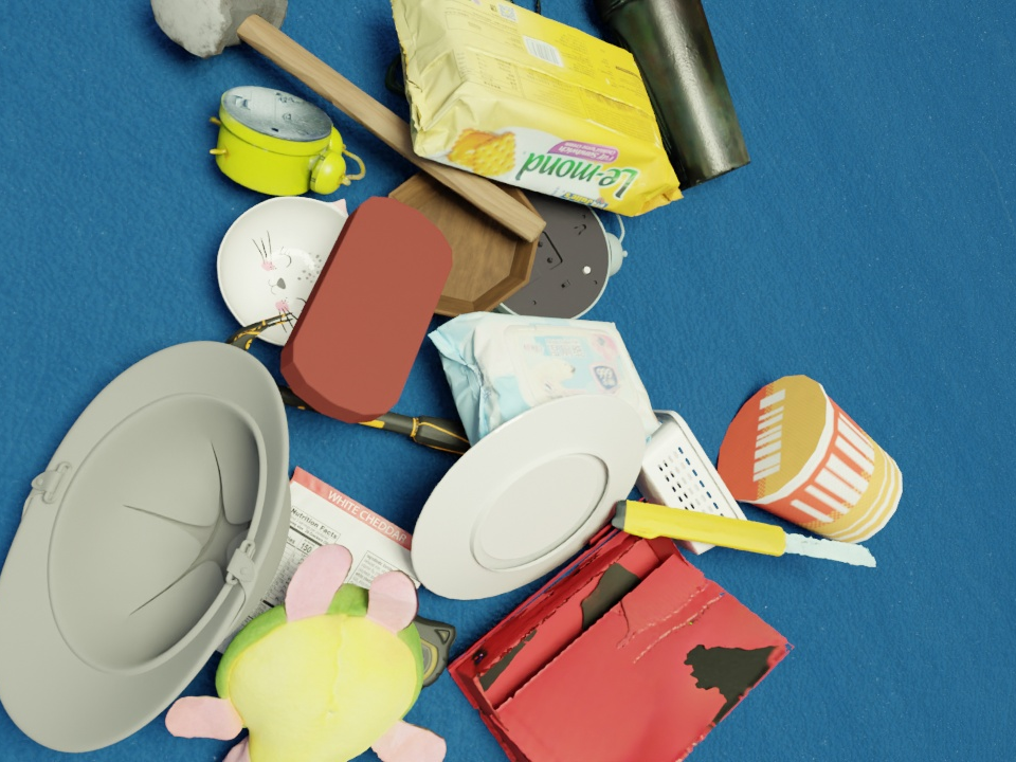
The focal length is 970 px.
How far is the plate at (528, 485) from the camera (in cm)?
74.1
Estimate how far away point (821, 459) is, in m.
0.814
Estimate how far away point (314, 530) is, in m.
0.709
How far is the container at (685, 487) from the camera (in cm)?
83.9
